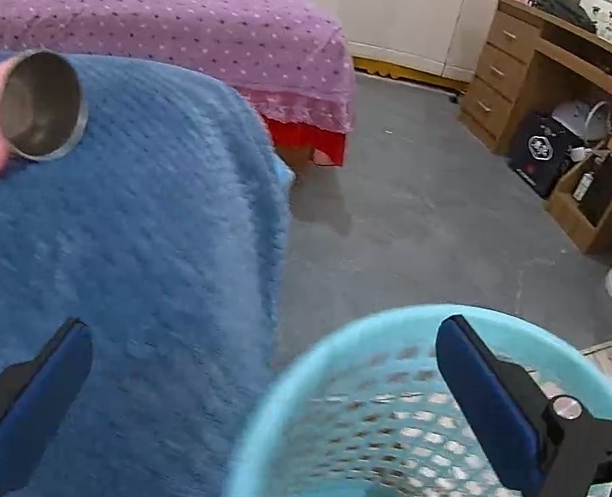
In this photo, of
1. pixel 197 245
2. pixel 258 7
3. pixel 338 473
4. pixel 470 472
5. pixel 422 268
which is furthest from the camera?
pixel 422 268

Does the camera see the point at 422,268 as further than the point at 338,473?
Yes

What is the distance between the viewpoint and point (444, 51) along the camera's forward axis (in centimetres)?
237.1

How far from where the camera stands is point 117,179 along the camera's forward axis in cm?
24.8

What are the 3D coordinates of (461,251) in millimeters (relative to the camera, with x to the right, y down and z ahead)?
(463, 17, 1194)

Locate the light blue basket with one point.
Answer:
(316, 404)

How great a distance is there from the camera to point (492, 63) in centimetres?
182.1

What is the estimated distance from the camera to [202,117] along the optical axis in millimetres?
348

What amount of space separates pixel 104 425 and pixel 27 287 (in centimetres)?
8.3

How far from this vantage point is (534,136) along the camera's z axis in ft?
5.46

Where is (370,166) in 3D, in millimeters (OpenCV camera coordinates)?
(232, -285, 1460)

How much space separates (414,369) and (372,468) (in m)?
0.14

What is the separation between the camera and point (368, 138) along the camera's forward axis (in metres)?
1.66

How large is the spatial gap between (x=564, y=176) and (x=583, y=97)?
0.45 meters

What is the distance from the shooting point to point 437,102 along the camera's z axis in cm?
228.7

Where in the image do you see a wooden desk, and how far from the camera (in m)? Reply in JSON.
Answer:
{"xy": [550, 70], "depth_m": 1.578}

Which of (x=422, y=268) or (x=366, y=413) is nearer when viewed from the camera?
(x=366, y=413)

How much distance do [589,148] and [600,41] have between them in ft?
1.51

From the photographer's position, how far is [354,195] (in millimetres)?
1291
